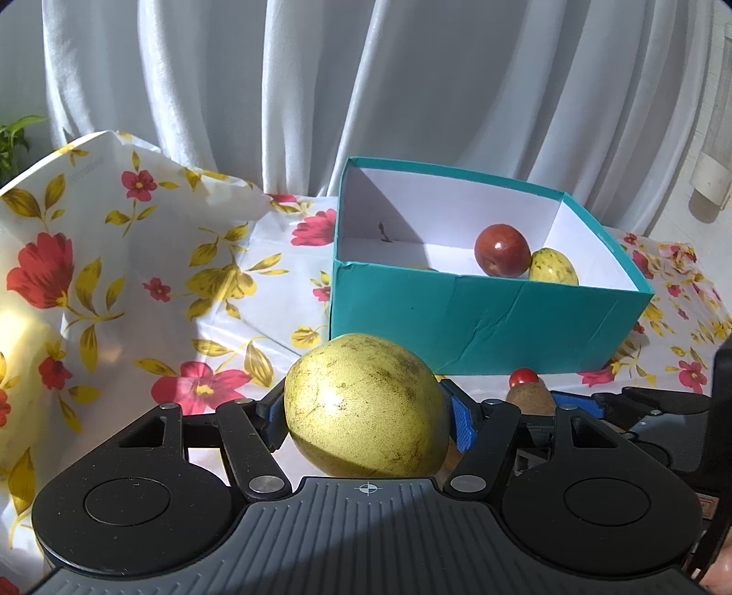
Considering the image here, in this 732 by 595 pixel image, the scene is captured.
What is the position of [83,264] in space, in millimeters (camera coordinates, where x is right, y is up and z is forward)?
(-262, 35, 236)

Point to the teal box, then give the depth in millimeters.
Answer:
(481, 316), 235 millimeters

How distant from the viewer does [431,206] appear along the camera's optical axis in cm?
40.0

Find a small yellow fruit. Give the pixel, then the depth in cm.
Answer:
(552, 268), 34.1 cm

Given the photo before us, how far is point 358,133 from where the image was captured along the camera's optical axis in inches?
16.82

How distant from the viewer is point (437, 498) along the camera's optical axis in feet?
0.188

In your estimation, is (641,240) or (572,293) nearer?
(572,293)

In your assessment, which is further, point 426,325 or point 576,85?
point 576,85

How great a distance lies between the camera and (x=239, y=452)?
7.1 cm

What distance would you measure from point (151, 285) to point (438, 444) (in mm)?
316

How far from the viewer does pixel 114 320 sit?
0.839 feet

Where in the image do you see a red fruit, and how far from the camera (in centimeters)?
(503, 250), 35.0 centimeters

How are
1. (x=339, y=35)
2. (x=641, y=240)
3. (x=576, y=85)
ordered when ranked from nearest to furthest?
1. (x=339, y=35)
2. (x=576, y=85)
3. (x=641, y=240)

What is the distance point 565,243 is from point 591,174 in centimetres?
27.0

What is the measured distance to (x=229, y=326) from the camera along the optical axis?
297 mm

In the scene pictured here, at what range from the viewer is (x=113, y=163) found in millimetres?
267

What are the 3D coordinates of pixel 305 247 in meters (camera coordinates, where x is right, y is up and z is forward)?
(-0.074, 0.067, 0.409)

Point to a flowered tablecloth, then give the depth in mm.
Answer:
[138,293], 283 mm

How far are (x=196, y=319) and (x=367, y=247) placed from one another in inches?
8.58

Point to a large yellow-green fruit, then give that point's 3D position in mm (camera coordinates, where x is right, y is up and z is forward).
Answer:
[367,405], at (0, -30, 96)

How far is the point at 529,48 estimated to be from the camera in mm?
365

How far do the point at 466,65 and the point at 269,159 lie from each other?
316 millimetres
